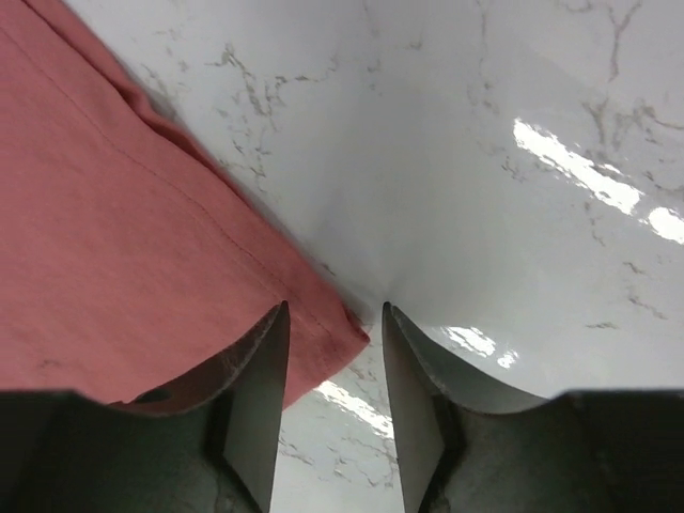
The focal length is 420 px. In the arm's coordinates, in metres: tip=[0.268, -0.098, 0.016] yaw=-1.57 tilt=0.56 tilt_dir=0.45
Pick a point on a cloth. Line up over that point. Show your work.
Cloth: at (139, 264)
Where the gripper would land: (338, 309)
Gap right in the picture ~ -0.086 m
Gap up in the picture ~ 0.009 m
Picture right, in the arm's axes = (cos(yaw), sin(yaw)) = (cos(-1.57), sin(-1.57)) = (0.001, -1.000)
Picture up, in the arm's axes = (-sin(yaw), cos(yaw)) = (1.000, 0.001)
Move = gap right * picture right + gap up * picture up = -0.086 * (0.001, -1.000) + 0.009 * (1.000, 0.001) = (0.009, 0.086) m
Target = tip + move = (0.268, -0.098) + (0.009, 0.086) = (0.277, -0.012) m
Distance to move = sqrt(0.009**2 + 0.086**2) = 0.086 m
Lined up to begin with (within 0.02 m)? 0.086 >= 0.02, so no
